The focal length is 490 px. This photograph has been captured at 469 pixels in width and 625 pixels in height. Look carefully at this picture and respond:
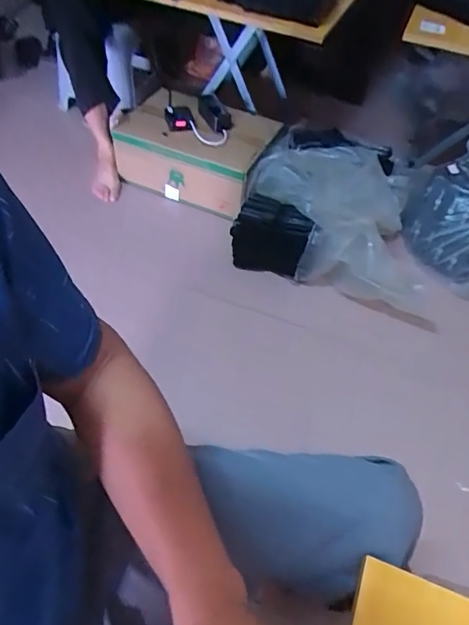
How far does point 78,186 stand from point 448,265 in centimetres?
135.7

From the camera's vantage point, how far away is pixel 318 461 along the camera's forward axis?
1.632ft

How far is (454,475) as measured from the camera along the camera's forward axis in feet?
3.788

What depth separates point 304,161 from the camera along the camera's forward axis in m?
1.271

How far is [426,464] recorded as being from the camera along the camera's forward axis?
1.197 meters

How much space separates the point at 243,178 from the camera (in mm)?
1276

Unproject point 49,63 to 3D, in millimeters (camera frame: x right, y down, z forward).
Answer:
(-697, -938, 1844)

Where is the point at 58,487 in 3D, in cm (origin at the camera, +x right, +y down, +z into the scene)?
(-14.6, 14.4, 40.5)

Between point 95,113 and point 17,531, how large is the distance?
1.265 metres

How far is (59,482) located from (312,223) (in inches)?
38.25

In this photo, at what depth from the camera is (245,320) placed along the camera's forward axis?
4.483 ft

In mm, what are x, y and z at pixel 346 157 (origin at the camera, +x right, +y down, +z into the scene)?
(284, -394, 1245)

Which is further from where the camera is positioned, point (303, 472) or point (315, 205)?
point (315, 205)

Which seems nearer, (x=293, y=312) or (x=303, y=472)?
(x=303, y=472)

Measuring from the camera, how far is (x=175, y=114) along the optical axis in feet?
4.590

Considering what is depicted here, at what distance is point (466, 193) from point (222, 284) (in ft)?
2.248

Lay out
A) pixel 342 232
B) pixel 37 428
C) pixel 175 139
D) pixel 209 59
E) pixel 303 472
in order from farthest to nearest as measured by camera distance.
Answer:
pixel 209 59 → pixel 175 139 → pixel 342 232 → pixel 303 472 → pixel 37 428

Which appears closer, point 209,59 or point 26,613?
point 26,613

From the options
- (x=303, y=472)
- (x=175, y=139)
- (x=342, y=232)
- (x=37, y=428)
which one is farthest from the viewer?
(x=175, y=139)

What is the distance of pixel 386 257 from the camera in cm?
130.3

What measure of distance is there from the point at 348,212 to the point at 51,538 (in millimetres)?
1021

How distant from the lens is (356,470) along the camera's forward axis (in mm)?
489

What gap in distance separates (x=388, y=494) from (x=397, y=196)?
3.398 feet
